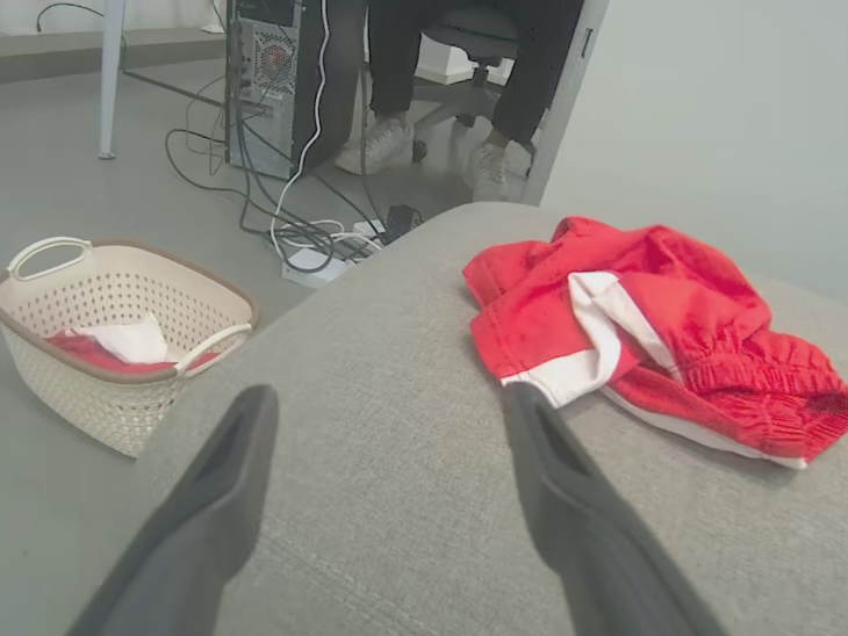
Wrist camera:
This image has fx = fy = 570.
Poking the computer tower so it moves toward the image's vertical centre line: left or right side?
left
Suppose the lens faces north horizontally: is the computer tower more to the east or west of the image centre?
west
